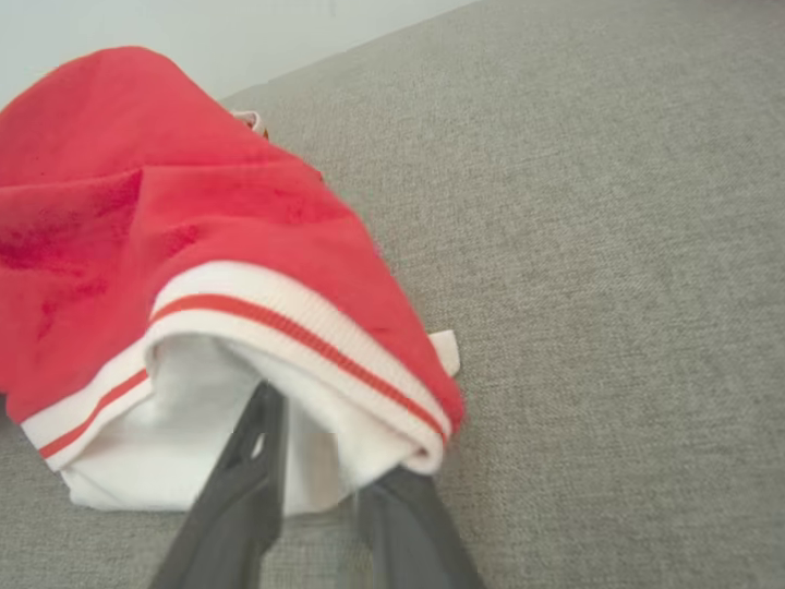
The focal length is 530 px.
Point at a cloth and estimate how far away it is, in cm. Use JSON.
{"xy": [219, 256], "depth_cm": 9.6}
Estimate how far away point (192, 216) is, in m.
0.122
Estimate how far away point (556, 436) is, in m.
0.123
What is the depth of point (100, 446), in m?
0.147
